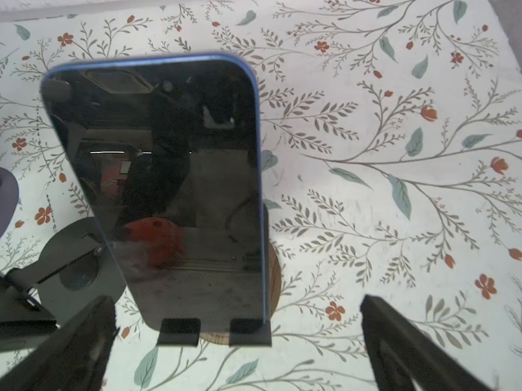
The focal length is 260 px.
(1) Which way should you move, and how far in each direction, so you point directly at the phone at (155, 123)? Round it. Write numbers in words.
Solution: left by three centimetres, up by six centimetres
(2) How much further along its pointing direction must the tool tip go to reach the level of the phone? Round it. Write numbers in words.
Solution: two centimetres
